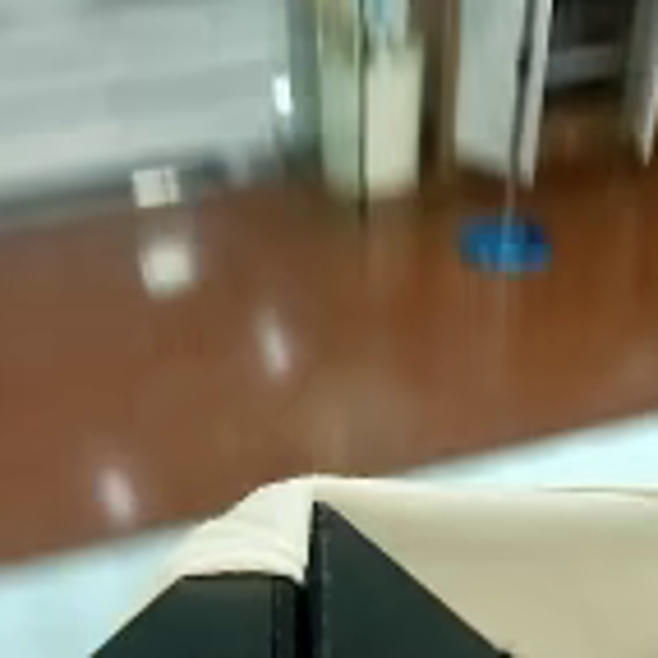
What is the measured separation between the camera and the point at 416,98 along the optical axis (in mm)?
2483

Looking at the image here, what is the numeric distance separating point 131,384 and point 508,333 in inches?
28.01

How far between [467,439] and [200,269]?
758mm

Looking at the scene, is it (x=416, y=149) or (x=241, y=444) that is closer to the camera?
(x=241, y=444)

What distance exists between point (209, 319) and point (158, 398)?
25.9 cm

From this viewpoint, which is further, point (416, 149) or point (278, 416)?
point (416, 149)

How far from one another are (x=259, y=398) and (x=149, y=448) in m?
0.22

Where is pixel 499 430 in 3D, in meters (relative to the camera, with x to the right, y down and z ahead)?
(0.287, 0.171, 1.863)

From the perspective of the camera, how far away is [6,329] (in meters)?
2.15

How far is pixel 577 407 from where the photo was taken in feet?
6.29

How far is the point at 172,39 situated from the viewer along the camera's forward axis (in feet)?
8.22

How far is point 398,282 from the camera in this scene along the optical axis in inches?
88.82

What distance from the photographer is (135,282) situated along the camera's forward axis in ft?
7.49

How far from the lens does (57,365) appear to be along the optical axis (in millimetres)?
2046

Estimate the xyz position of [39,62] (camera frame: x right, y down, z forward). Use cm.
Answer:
(-63.4, -58.5, 243.6)

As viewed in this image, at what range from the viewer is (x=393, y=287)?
7.361 feet

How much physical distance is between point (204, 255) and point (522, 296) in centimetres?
67.4

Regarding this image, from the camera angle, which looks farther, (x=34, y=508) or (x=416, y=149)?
(x=416, y=149)

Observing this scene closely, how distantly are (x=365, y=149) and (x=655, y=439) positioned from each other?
5.156ft

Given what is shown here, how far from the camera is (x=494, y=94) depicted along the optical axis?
2415 mm

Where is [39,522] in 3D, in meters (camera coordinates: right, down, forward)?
(-0.447, 0.299, 1.692)
